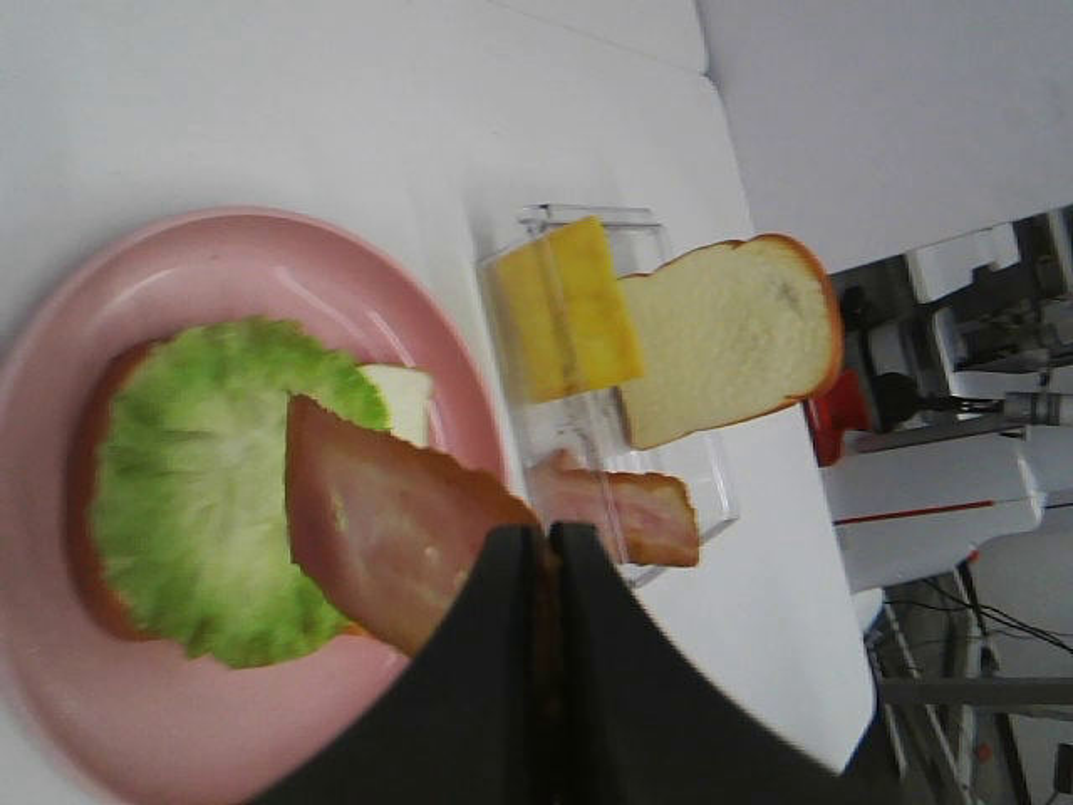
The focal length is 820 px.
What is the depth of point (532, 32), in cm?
53.9
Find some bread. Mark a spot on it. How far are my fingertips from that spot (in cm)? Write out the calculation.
Where the fingertips would meet: at (532, 583), depth ≈ 12.1 cm
Bread: at (735, 319), depth ≈ 46.8 cm
Ahead = object depth - fingertip depth = 46.8 - 12.1 = 34.7 cm
Right of the fingertips ≈ 11.4 cm
Down from the fingertips ≈ -5.8 cm
Distance = sqrt(ahead^2 + right^2 + down^2) = sqrt(34.7^2 + 11.4^2 + (-5.8)^2) = 37.0 cm
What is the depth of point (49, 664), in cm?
23.9
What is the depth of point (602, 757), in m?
0.07
